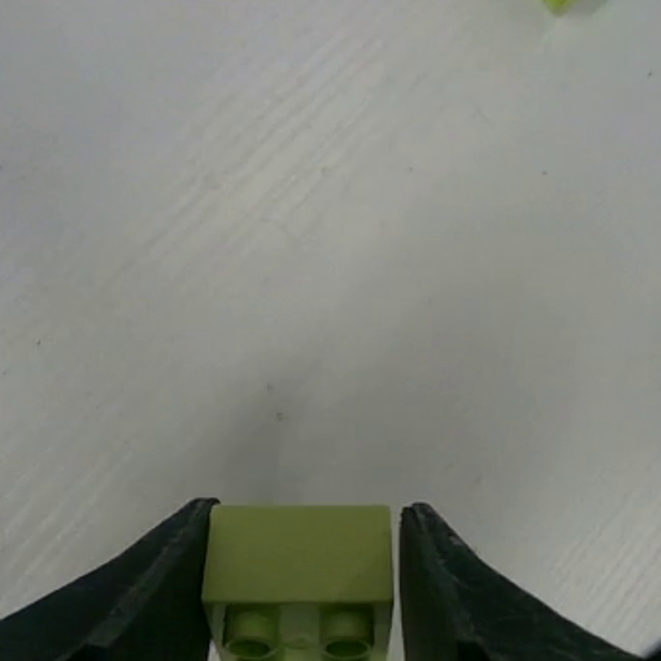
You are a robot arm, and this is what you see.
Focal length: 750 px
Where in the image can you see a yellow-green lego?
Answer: (296, 579)
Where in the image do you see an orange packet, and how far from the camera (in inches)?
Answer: I can't find the orange packet in this picture.
